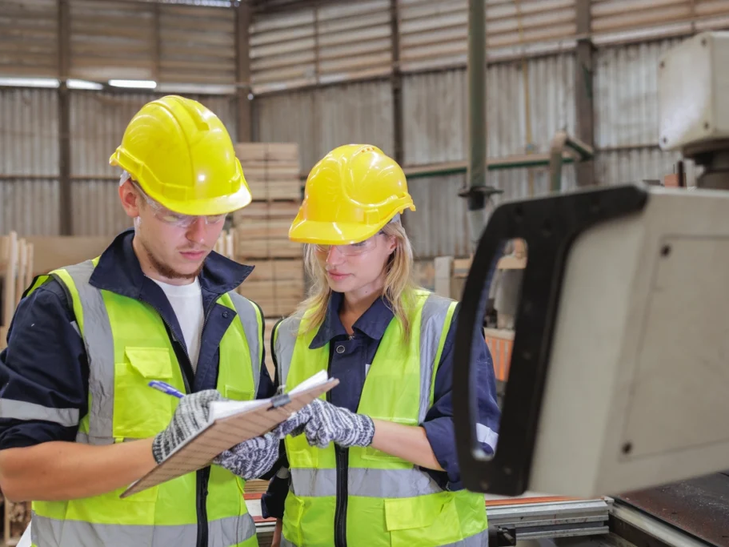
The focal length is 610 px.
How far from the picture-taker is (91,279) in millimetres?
1580

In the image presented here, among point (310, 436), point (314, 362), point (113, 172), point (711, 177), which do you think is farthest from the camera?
point (113, 172)

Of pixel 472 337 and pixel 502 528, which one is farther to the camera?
pixel 502 528

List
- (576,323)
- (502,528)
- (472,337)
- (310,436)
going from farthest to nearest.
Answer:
(502,528) → (310,436) → (472,337) → (576,323)

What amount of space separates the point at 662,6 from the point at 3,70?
443 inches

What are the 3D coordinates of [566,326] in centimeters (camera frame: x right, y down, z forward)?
(25, 7, 77)

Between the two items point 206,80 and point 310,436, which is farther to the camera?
point 206,80

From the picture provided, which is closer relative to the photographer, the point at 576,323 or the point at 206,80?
the point at 576,323

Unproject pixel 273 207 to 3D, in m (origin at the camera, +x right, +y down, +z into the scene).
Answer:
(-1.19, -0.86, 7.93)

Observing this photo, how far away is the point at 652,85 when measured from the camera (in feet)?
31.5

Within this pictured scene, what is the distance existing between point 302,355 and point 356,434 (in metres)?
0.42

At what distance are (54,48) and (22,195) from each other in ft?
9.17

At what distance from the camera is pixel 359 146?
2203mm

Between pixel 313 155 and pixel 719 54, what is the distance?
10847 millimetres

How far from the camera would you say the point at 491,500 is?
2547 mm

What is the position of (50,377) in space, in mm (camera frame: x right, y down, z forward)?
(-753, 249, 1447)

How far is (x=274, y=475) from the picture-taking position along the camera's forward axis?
2.06 metres

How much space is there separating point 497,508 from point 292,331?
114cm

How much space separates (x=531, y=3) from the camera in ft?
33.4

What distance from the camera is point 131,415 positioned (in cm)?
153

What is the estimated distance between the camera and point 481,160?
6.32 m

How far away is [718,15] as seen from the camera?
907cm

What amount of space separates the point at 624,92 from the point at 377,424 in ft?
31.8
